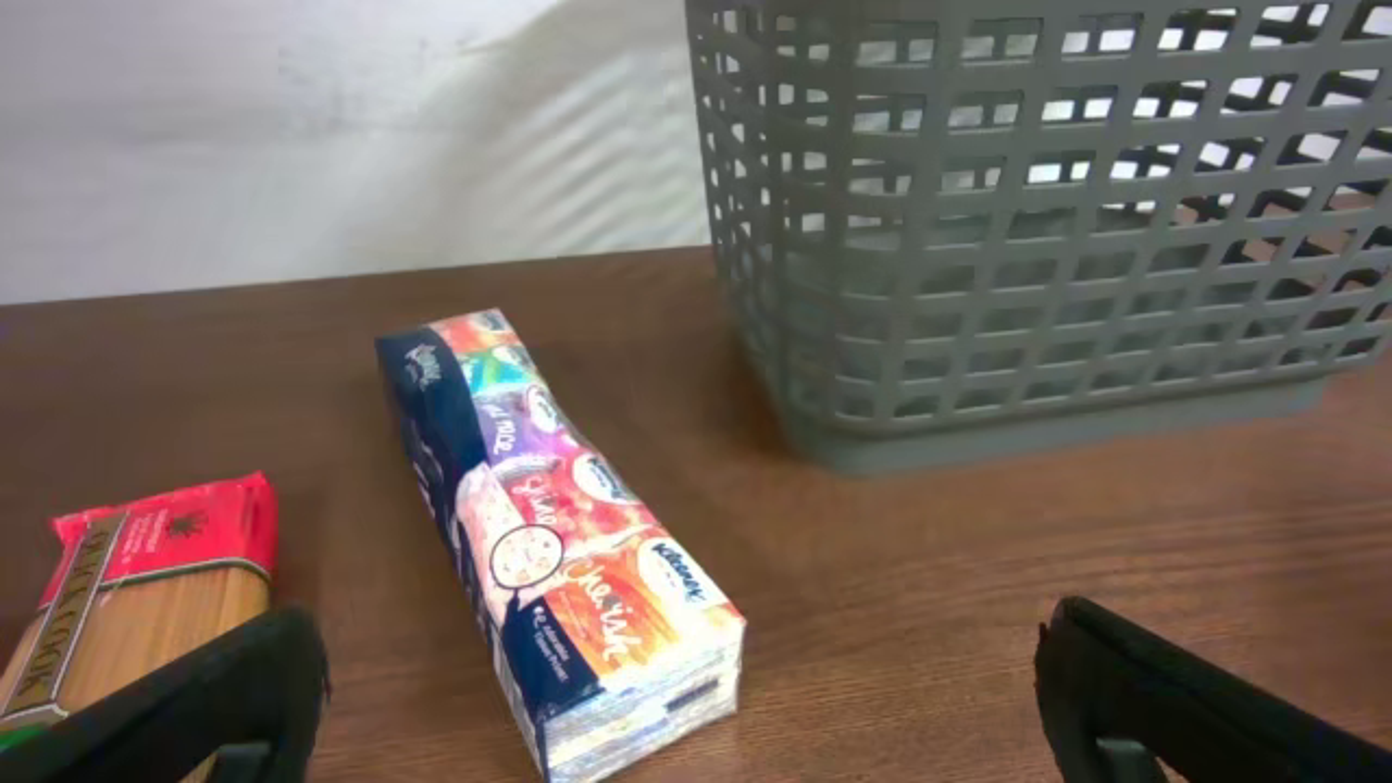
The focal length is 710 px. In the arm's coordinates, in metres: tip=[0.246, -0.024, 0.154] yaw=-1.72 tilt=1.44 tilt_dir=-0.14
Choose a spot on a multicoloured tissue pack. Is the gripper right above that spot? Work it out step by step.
Multicoloured tissue pack: pixel (612, 623)
Going straight down, the gripper lands: below the picture
Offset right in the picture ≈ -0.029 m
Offset up in the picture ≈ 0.088 m
Picture right, in the arm's axes = (cos(yaw), sin(yaw)) = (cos(-1.72), sin(-1.72)) = (-0.149, -0.989)
Picture up, in the arm's axes = (-sin(yaw), cos(yaw)) = (0.989, -0.149)
Move = offset right × picture right + offset up × picture up = -0.029 × (-0.149, -0.989) + 0.088 × (0.989, -0.149) = (0.091, 0.016) m
Goal = tip + move = (0.246, -0.024) + (0.091, 0.016) = (0.337, -0.008) m
Distance to move = √(0.091² + 0.016²) = 0.092 m
Lined up (within 0.02 m)? 0.092 ≥ 0.02, so no
